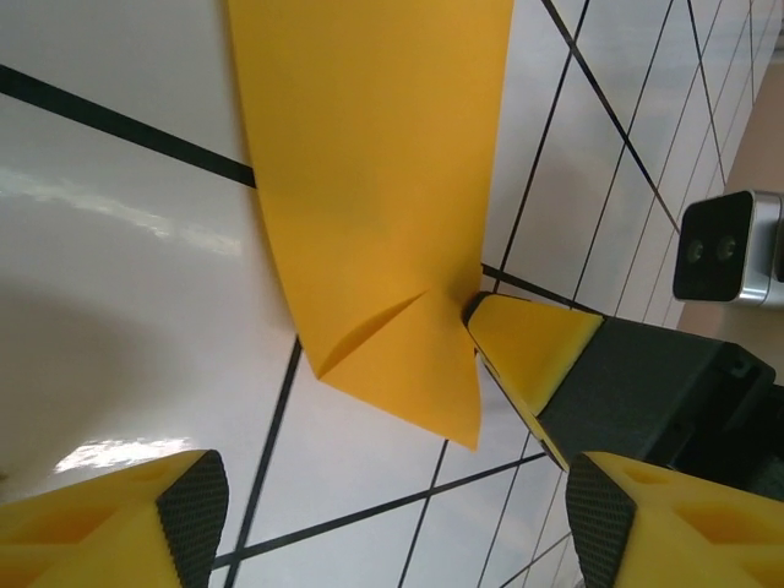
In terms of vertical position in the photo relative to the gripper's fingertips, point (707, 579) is further down.
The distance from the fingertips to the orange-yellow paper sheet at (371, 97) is 92 millimeters.
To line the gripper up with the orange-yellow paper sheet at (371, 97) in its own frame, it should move 7 millimeters left and 63 millimeters up.
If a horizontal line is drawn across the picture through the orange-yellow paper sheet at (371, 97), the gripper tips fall below it.
